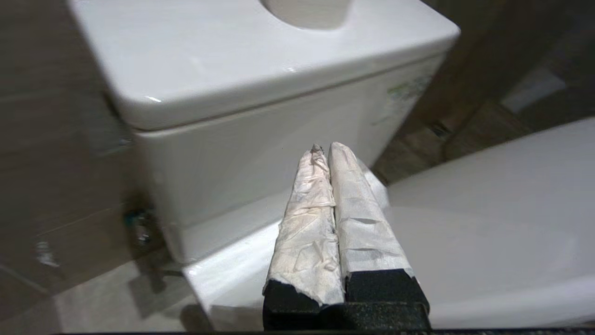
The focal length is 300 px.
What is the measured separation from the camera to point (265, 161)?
1.140ft

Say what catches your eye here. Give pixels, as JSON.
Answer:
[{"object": "tank", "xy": [241, 107]}]

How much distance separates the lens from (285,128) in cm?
32.2

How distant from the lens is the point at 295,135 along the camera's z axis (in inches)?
13.41
